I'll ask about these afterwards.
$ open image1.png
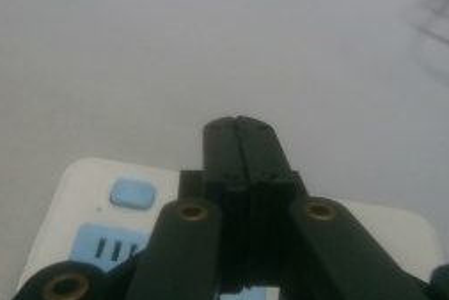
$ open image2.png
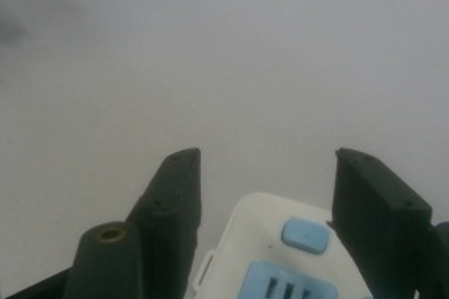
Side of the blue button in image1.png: left.
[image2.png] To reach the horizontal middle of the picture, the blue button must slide left.
